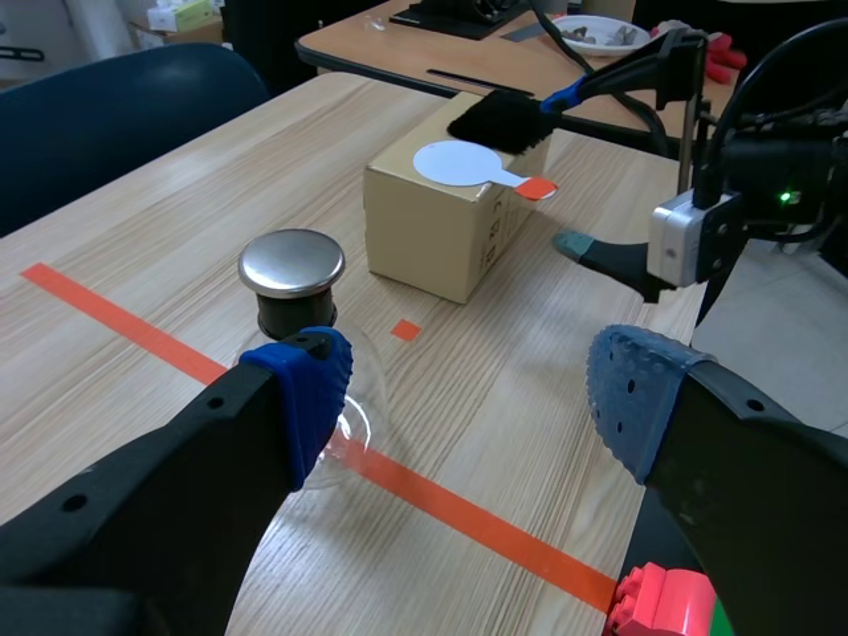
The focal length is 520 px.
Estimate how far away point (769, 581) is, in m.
0.081
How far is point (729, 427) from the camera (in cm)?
8.7
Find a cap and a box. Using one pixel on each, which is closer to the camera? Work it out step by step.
Cap: at (292, 263), depth ~ 24.2 cm
Box: at (437, 232), depth ~ 40.6 cm
Comparison: 24.2 < 40.6
Answer: cap
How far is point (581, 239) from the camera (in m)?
0.386
